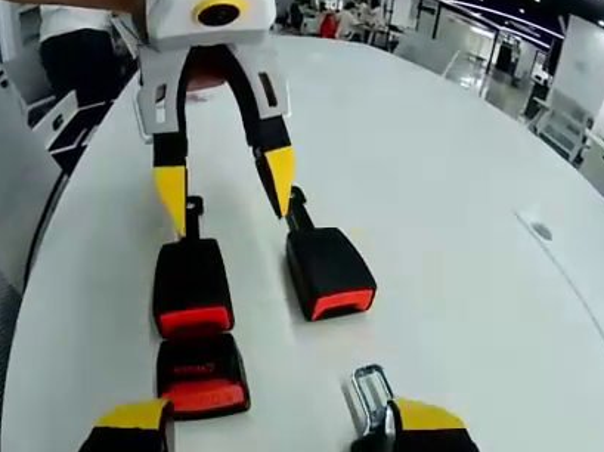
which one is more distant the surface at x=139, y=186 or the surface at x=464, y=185 The surface at x=464, y=185
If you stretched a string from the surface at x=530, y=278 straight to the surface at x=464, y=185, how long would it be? Roughly 16 centimetres
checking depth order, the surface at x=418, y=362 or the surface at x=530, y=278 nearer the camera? The surface at x=418, y=362
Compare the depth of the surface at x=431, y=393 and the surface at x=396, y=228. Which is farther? The surface at x=396, y=228
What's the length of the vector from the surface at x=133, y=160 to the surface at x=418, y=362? Roughly 38 centimetres
